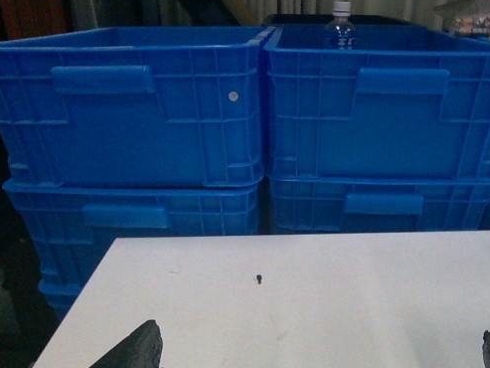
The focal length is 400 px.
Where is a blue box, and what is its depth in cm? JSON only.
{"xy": [322, 205], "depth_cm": 54.3}
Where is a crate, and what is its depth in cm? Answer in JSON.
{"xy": [123, 107], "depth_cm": 43.7}
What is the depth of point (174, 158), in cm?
46.9
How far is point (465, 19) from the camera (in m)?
0.68
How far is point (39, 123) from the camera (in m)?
0.45
